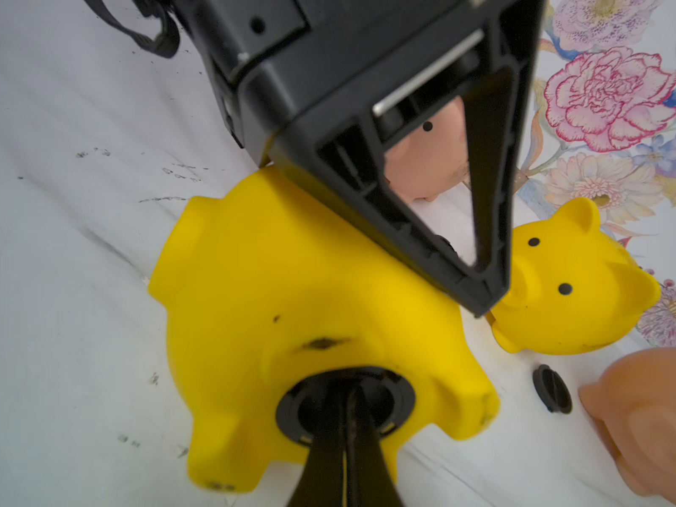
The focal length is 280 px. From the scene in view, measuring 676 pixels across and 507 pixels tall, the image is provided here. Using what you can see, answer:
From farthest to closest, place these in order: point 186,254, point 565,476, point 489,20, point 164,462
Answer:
1. point 565,476
2. point 164,462
3. point 186,254
4. point 489,20

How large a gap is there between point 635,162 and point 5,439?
652 mm

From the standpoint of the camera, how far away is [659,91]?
373 mm

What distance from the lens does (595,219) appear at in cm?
19.5

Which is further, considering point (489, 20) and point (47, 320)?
point (47, 320)

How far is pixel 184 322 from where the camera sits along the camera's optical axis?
85 millimetres

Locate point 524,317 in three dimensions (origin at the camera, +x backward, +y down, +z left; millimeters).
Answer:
(-207, 43, -137)

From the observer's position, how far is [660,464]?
0.196m

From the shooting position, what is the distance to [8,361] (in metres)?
0.110

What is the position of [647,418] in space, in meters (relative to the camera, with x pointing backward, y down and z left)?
(-0.205, 0.110, -0.223)

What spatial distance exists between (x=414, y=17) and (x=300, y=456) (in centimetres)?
12.6

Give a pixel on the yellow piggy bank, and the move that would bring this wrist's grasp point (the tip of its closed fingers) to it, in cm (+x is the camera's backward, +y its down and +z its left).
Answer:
(280,285), offset (2.1, -3.9, 1.7)

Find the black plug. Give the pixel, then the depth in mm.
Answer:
[290,410], 87 mm

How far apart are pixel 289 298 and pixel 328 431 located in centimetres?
3.3

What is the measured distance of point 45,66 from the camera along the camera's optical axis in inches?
7.27

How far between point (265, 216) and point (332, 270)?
2.4 centimetres

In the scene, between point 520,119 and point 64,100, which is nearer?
point 520,119

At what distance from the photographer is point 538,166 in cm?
48.4

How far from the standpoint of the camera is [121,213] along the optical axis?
0.157m
